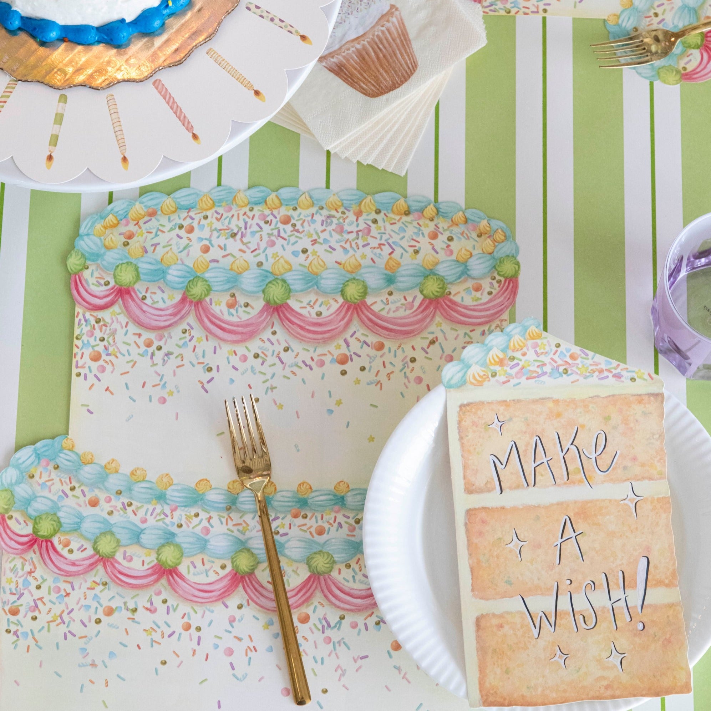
(1) distance camera the gold fork handle at <282, 609>
[A] 111 cm [B] 68 cm
Solution: [B] 68 cm
(2) distance camera the gold fork at <257, 482>
[A] 70 cm [B] 110 cm
Solution: [A] 70 cm
(3) Longest side of the gold fork at <257, 482> — how long?
[A] 70 cm [B] 20 cm [C] 38 cm [D] 128 cm
Solution: [B] 20 cm
(4) What's the end-to-end length of the gold fork handle at <282, 609>?
[A] 14 cm [B] 8 cm [C] 5 cm [D] 23 cm
Solution: [A] 14 cm
(5) Measure how far the gold fork at <257, 482> and the gold fork handle at <282, 609> are from each other.
[A] 6 cm [B] 12 cm [C] 8 cm
Solution: [C] 8 cm
